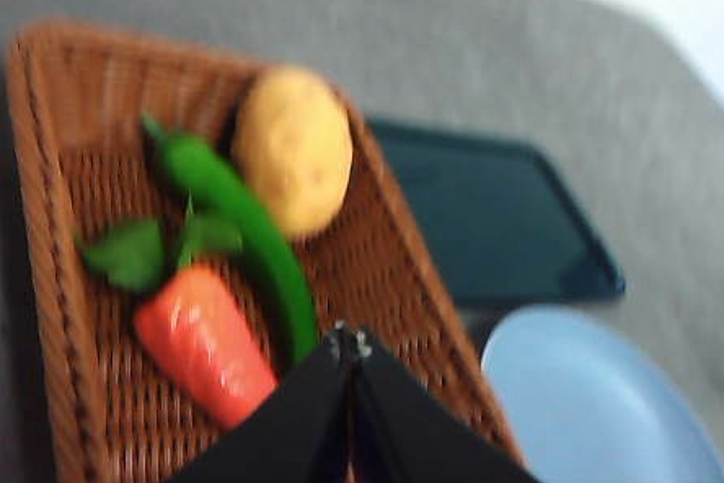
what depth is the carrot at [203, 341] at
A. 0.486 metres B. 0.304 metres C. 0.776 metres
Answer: B
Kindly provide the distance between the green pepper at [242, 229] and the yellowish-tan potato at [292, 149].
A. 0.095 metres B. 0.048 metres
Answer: B
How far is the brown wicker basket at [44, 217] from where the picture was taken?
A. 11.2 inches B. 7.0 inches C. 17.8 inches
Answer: A
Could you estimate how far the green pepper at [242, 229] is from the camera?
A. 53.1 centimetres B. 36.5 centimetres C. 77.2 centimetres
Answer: B
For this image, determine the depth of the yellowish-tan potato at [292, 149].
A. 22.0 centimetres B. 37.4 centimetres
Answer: B
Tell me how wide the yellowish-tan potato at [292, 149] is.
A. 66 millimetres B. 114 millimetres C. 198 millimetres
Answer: A
